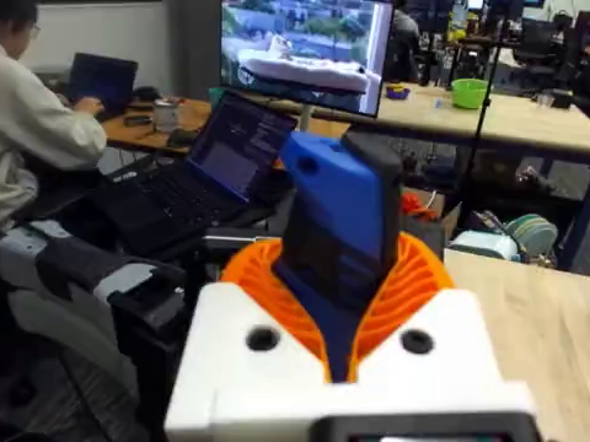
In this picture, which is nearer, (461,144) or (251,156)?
(251,156)

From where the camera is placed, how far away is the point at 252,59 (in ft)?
6.03

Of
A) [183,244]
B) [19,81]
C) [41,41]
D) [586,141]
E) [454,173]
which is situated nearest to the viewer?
[183,244]

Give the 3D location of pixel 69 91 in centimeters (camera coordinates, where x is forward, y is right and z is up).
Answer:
(225.5, -109.5, 63.4)

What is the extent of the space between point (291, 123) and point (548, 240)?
731 millimetres

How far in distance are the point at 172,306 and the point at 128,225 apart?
0.61 m

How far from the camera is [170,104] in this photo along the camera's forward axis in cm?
196.5

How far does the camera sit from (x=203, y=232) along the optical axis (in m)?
0.95

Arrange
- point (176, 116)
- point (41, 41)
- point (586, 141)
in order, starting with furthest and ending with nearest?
point (41, 41), point (586, 141), point (176, 116)

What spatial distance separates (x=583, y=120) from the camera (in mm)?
2758

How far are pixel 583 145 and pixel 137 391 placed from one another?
249.1cm

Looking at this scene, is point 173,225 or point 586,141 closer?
point 173,225

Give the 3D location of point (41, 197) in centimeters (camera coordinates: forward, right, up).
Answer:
(169.1, -91.7, 8.8)

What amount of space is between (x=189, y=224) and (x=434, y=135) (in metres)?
1.78

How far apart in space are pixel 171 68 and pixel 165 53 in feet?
0.46

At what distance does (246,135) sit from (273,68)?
0.80 meters

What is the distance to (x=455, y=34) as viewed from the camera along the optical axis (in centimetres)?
508.4

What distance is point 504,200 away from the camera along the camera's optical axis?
2495mm

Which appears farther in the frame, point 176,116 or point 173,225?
point 176,116

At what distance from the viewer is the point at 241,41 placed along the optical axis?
1829 mm

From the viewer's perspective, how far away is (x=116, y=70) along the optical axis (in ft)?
7.47

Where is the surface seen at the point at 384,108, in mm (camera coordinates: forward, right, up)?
(2621, 528, 667)

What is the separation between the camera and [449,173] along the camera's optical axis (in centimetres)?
329.6
